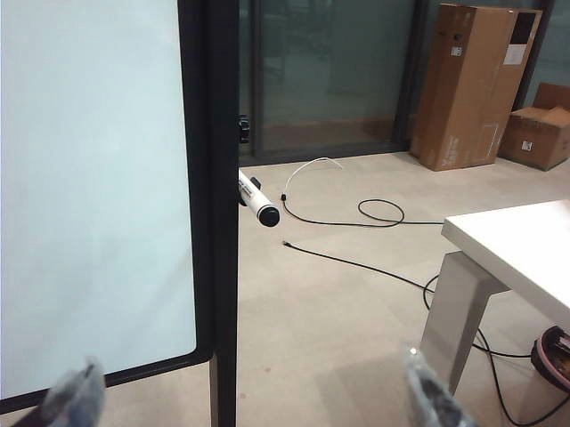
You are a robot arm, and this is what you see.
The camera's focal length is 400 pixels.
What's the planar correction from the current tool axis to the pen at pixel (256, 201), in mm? 19 mm left, 66 mm down.
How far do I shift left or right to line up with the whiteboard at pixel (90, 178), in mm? 133 mm left.
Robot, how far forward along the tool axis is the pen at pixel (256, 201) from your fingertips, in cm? Approx. 19 cm.
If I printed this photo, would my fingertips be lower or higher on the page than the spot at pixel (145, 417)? Higher.
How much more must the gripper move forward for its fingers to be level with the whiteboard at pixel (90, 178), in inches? Approx. 7 in.
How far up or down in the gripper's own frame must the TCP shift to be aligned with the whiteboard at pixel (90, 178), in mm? 45 mm down.
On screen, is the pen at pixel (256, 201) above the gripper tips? Yes.
